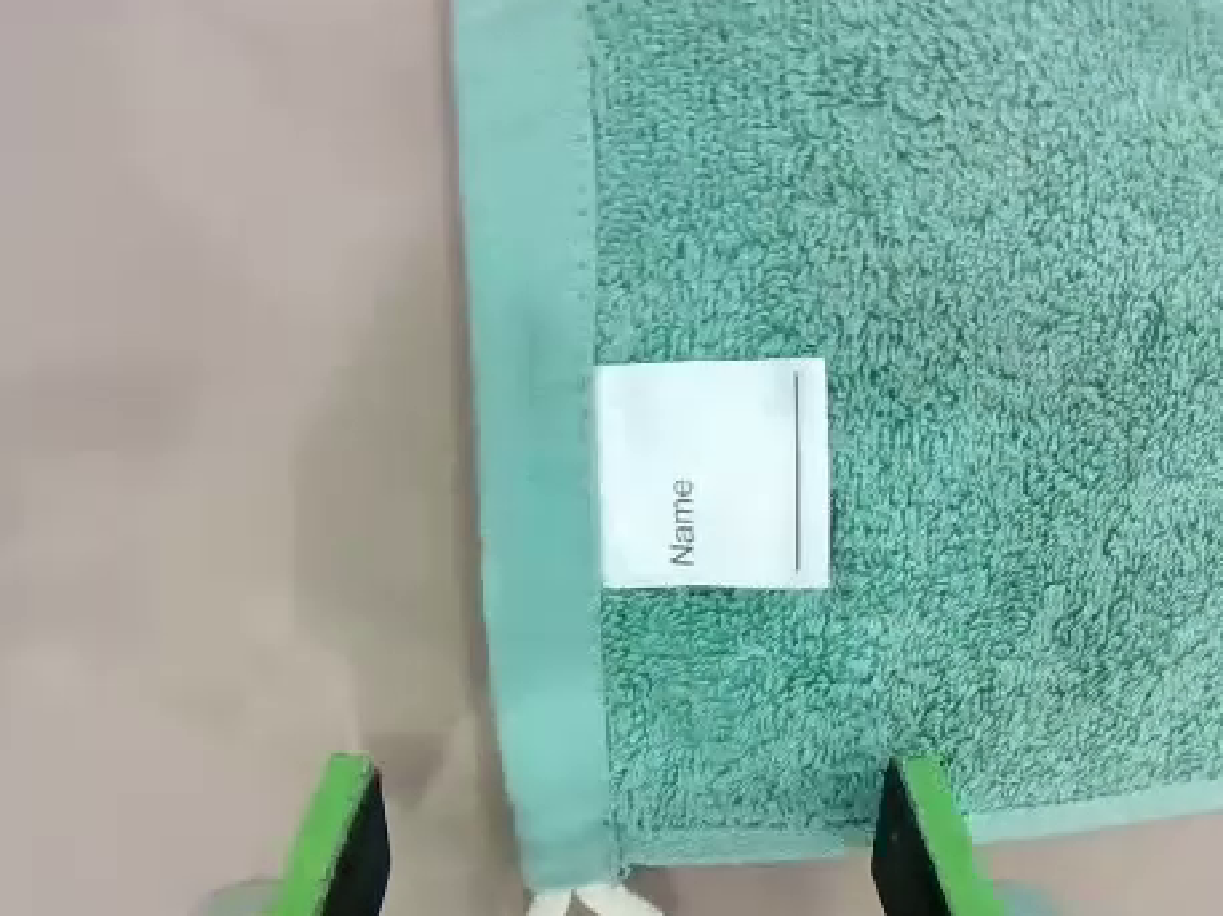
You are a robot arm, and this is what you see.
Which way the green towel at (x=1090, y=148) moves to reach the small white label, left or right in the image: left.
Vertical direction of the green towel at (x=1090, y=148) from the small white label in the frame: up
